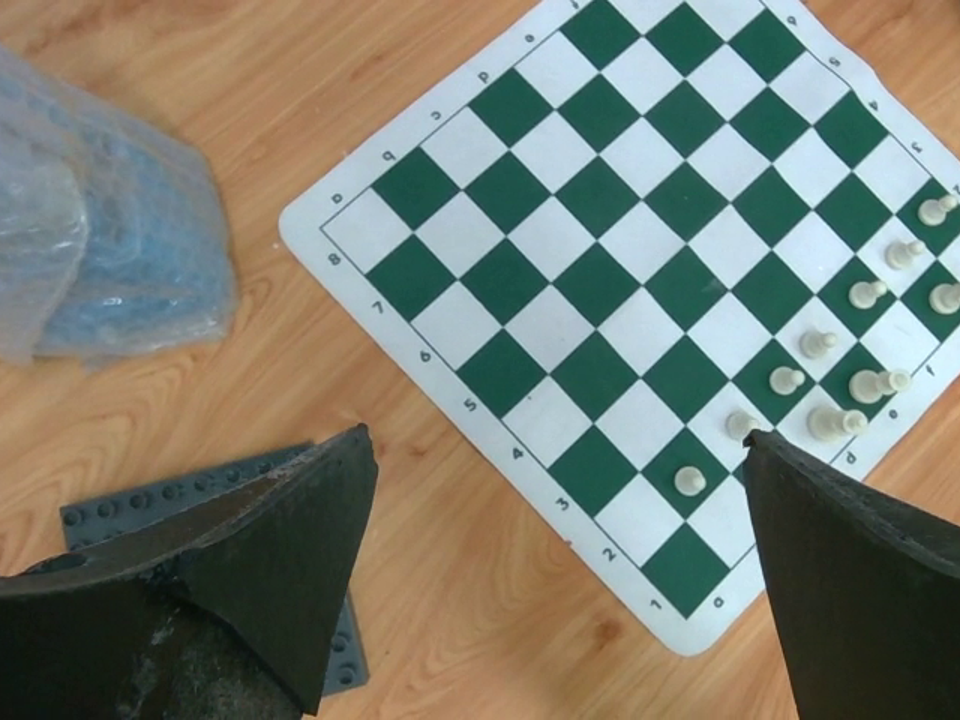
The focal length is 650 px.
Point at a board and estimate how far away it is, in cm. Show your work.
Position in the image: (617, 213)
Edge pixels: (475, 57), (873, 466)
Apparent size = sqrt((873 - 475)^2 + (466 - 57)^2) = 571 px
True size: about 33.4 cm
Depth = focal length * true size / apparent size = 650 * 33.4 / 571 = 38.0 cm
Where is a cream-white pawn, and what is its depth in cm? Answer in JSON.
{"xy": [833, 423], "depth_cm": 36.3}
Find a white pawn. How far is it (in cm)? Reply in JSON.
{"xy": [948, 296], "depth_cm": 37.8}
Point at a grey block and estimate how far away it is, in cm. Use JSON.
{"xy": [114, 513], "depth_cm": 32.5}
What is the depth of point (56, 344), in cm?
30.8
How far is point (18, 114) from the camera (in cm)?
23.4
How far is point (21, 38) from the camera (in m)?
0.363
